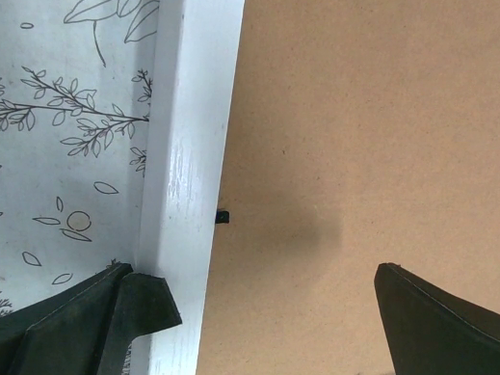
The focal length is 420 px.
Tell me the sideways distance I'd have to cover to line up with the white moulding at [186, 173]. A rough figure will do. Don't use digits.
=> two centimetres to the left
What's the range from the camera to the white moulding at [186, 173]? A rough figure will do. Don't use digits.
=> thirteen centimetres
